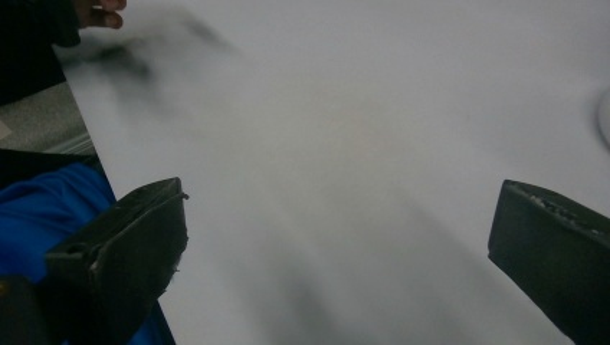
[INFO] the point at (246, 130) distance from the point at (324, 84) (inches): 3.4
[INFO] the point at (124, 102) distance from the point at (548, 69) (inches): 15.4
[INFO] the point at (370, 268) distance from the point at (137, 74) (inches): 12.0
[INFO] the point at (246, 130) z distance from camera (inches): 10.4
